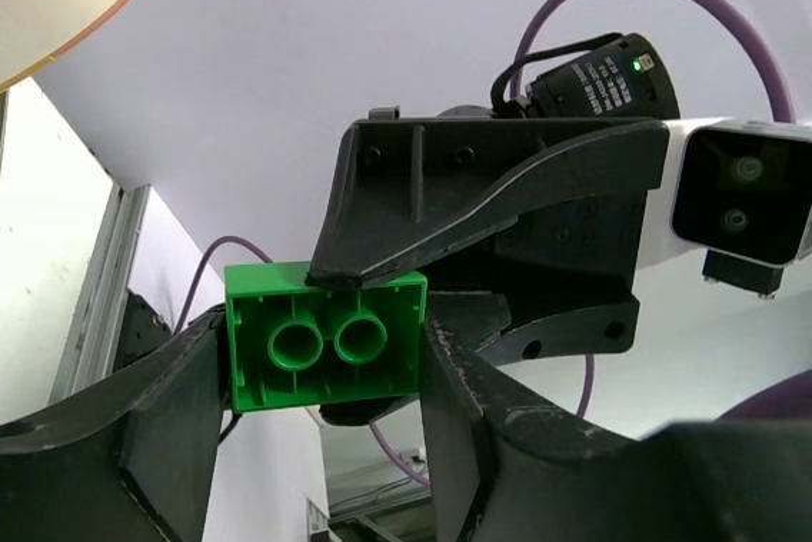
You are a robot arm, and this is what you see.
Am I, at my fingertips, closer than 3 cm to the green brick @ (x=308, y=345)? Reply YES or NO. YES.
